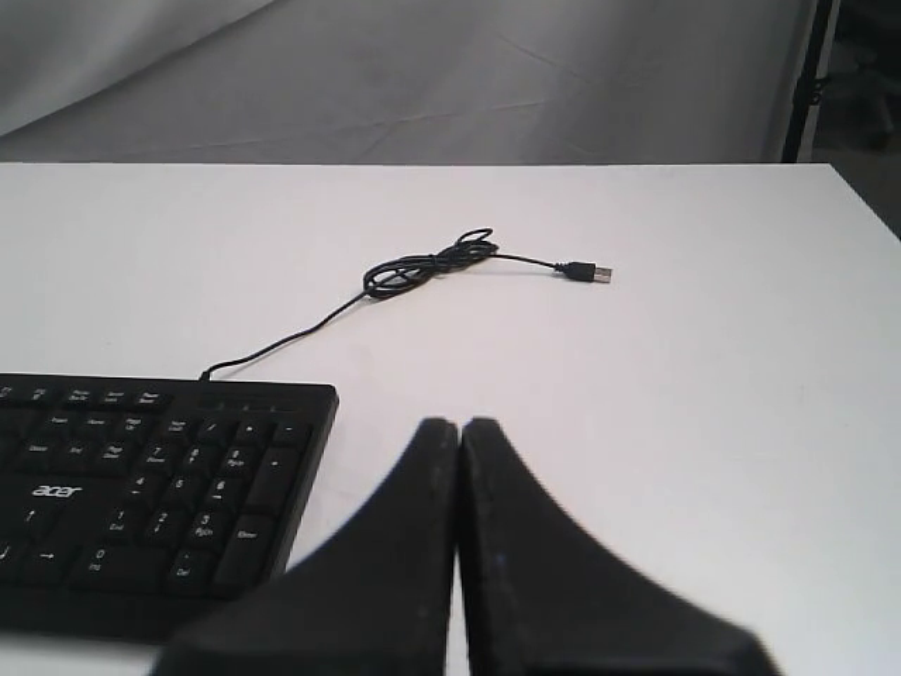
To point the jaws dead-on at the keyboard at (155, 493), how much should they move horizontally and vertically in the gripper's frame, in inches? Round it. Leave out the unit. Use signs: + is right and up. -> -5, -4
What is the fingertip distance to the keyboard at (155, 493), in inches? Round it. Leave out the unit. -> 9
